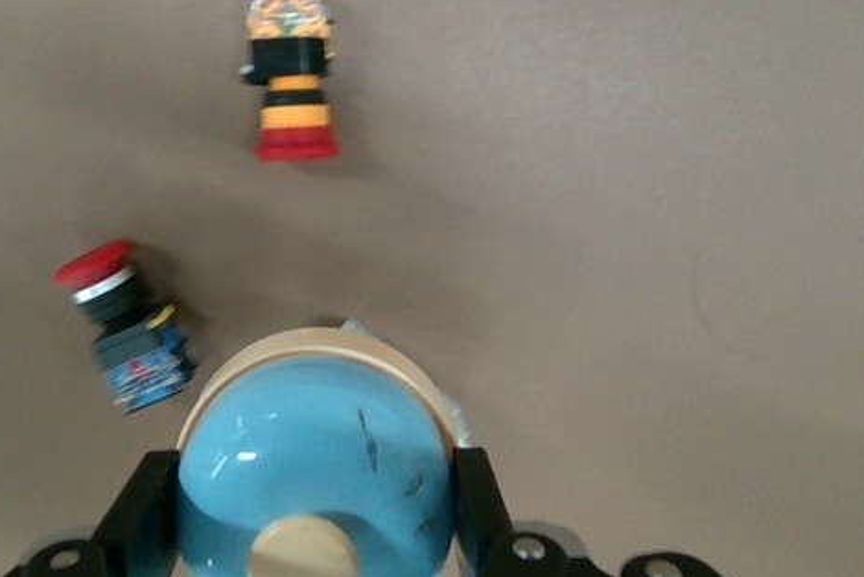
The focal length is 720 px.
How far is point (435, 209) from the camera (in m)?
0.343
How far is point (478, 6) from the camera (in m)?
0.324
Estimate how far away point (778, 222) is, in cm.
33.3
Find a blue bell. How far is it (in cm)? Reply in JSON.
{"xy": [312, 513], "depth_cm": 12.5}
